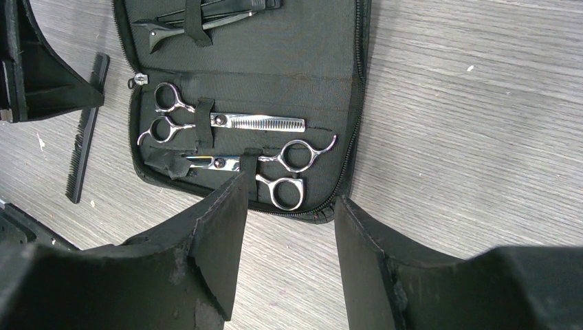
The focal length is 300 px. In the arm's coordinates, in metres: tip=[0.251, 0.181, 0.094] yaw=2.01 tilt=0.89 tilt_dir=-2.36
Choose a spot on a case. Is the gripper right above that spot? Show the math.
Case: pixel (276, 64)
Spot straight below the gripper: (328, 183)
Error right in the picture ≈ -0.040 m
Error up in the picture ≈ 0.087 m
Picture right, in the arm's axes = (cos(yaw), sin(yaw)) = (cos(2.01), sin(2.01)) = (-0.425, 0.905)
Picture up, in the arm's axes = (-sin(yaw), cos(yaw)) = (-0.905, -0.425)
Move = error right · picture right + error up · picture up = -0.040 · (-0.425, 0.905) + 0.087 · (-0.905, -0.425) = (-0.062, -0.073) m
New position = tip + move = (0.251, 0.181) + (-0.062, -0.073) = (0.189, 0.108) m
Length of the move = √((-0.062)² + (-0.073)²) = 0.096 m
Lined up (within 0.02 m)? 0.096 ≥ 0.02, so no
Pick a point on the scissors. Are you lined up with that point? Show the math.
Scissors: pixel (217, 163)
Spot straight below the gripper: (328, 183)
Error right in the picture ≈ -0.095 m
Error up in the picture ≈ 0.012 m
Picture right, in the arm's axes = (cos(yaw), sin(yaw)) = (cos(2.01), sin(2.01)) = (-0.425, 0.905)
Picture up, in the arm's axes = (-sin(yaw), cos(yaw)) = (-0.905, -0.425)
Move = error right · picture right + error up · picture up = -0.095 · (-0.425, 0.905) + 0.012 · (-0.905, -0.425) = (0.030, -0.091) m
New position = tip + move = (0.251, 0.181) + (0.030, -0.091) = (0.281, 0.090) m
Length of the move = √(0.030² + (-0.091)²) = 0.096 m
Lined up (within 0.02 m)? 0.096 ≥ 0.02, so no
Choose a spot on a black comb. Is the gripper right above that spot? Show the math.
Black comb: pixel (88, 118)
Spot straight below the gripper: (328, 183)
Error right in the picture ≈ -0.266 m
Error up in the picture ≈ 0.055 m
Picture right, in the arm's axes = (cos(yaw), sin(yaw)) = (cos(2.01), sin(2.01)) = (-0.425, 0.905)
Picture up, in the arm's axes = (-sin(yaw), cos(yaw)) = (-0.905, -0.425)
Move = error right · picture right + error up · picture up = -0.266 · (-0.425, 0.905) + 0.055 · (-0.905, -0.425) = (0.063, -0.264) m
New position = tip + move = (0.251, 0.181) + (0.063, -0.264) = (0.314, -0.083) m
Length of the move = √(0.063² + (-0.264)²) = 0.271 m
Lined up (within 0.02 m)? 0.271 ≥ 0.02, so no
